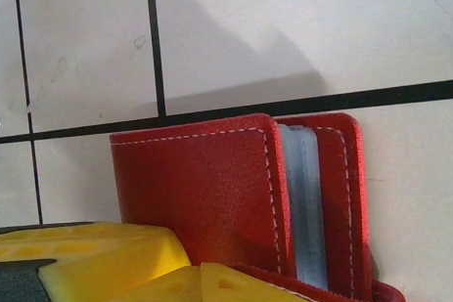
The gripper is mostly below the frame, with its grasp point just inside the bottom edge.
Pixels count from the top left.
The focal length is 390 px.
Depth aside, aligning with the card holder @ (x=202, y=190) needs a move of 0.0 inches to the right and 0.7 inches up.
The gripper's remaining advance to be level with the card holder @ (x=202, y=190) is 0.7 inches.
